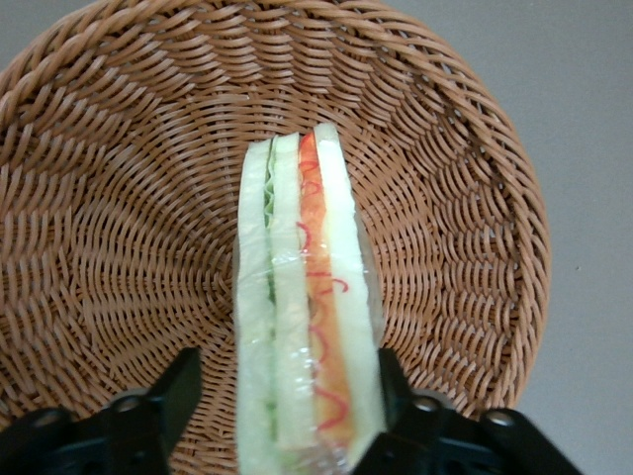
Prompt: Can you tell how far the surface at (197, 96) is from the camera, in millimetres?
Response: About 205 mm.

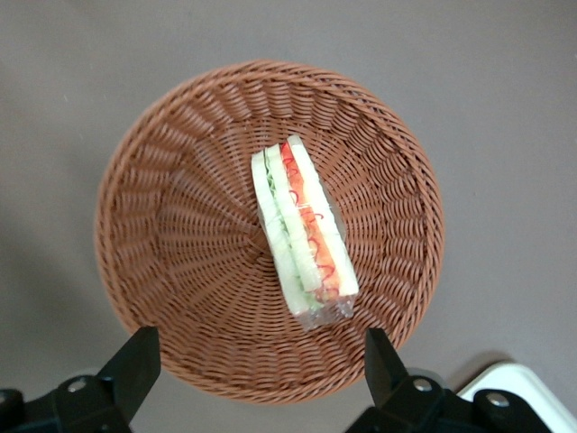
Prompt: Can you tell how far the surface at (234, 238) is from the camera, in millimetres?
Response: About 333 mm.

